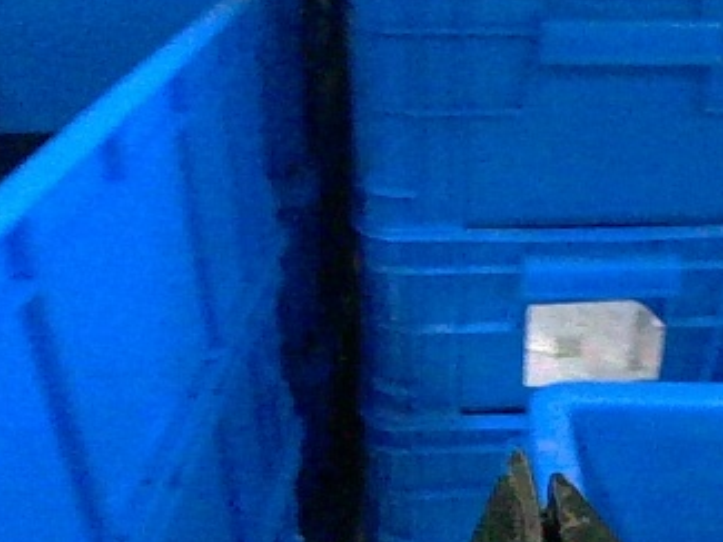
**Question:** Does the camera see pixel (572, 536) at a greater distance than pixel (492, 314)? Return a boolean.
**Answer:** False

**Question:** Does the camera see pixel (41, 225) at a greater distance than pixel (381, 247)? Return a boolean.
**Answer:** False

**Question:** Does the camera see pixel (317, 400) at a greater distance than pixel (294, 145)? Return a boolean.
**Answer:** True

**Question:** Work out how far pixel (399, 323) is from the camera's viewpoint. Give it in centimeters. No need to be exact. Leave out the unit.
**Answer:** 60

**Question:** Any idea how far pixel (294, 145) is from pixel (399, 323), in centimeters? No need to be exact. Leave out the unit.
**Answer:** 13

